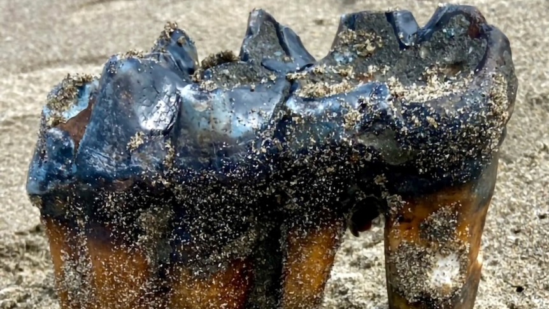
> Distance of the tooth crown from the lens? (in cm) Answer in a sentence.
I'd say 36.5 centimeters.
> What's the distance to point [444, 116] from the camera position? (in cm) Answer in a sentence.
That's 35.6 centimeters.
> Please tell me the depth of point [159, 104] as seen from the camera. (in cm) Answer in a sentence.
It's about 36.7 centimeters away.
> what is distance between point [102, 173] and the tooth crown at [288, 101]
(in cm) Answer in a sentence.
That's roughly 6.7 centimeters.
